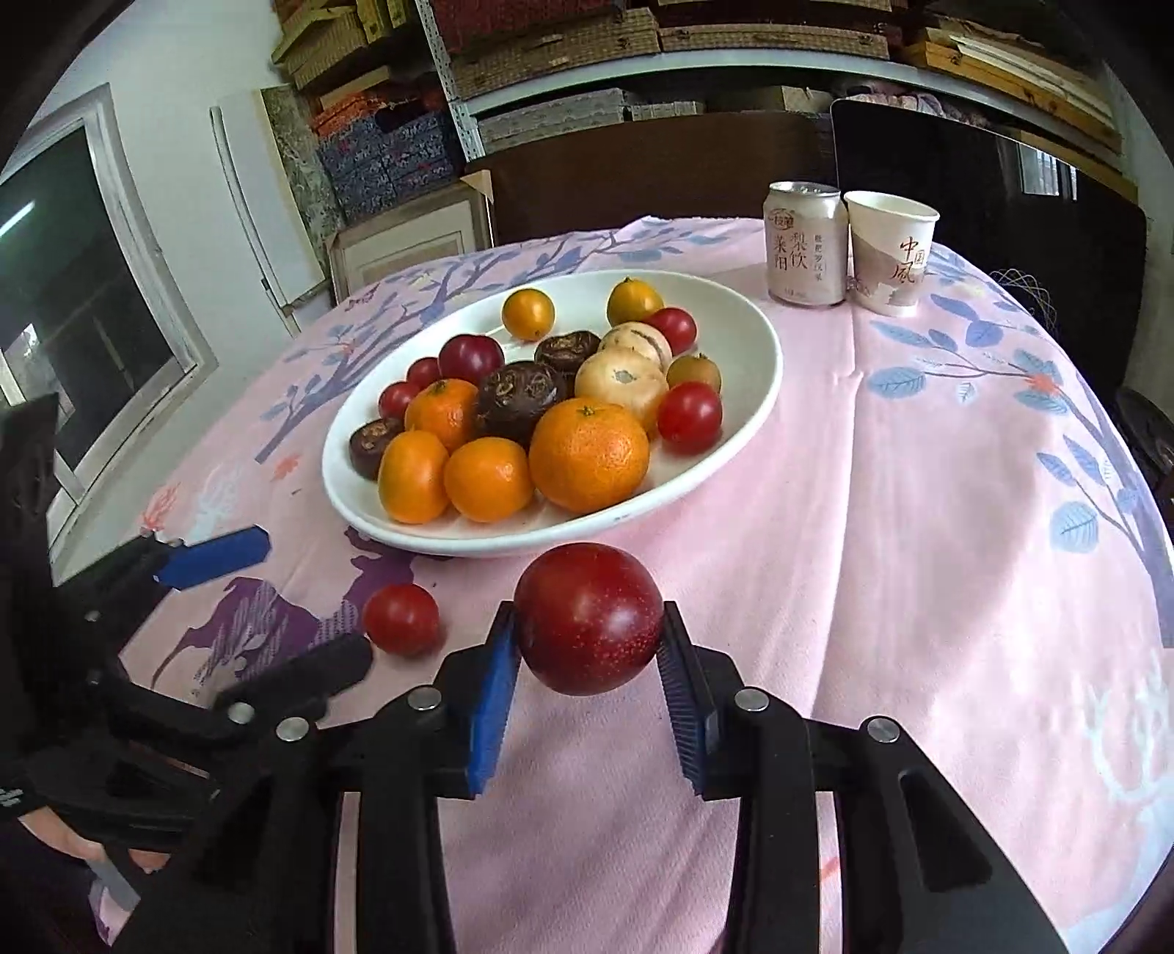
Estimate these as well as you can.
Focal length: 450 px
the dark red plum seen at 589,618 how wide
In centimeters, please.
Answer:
About 3.7 cm across.
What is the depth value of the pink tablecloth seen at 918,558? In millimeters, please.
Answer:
Estimated at 139 mm.
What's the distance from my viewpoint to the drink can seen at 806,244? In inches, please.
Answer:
The camera is 9.8 in from the drink can seen at 806,244.
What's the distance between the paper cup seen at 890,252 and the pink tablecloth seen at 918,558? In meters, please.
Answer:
0.219 m
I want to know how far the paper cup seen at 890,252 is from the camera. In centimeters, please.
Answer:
Roughly 22.0 cm.
